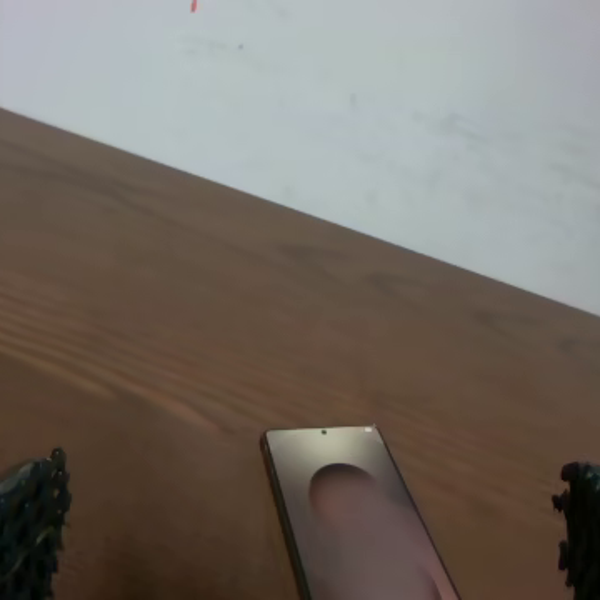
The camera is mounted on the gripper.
[request] Which side would I find the phone @ <362, 550> on relative to my fingers, left or right? Answer in a sentence.
[reply] The side of the gripper that the phone @ <362, 550> is on is the right.
[request] How much do I need to move up or down, in my own frame, to center the gripper on the phone @ <362, 550>, in mm? Answer in a sentence.
[reply] Measured in the wrist cam image, the phone @ <362, 550>'s vertical distance from the end effector's aim line is 157 mm down.
[request] How far does the arm still need to advance before the fingertips are even with the phone @ <362, 550>, in mm? Answer in a sentence.
[reply] Measured along the approach axis, the fingertips are short of the phone @ <362, 550> by 115 mm.
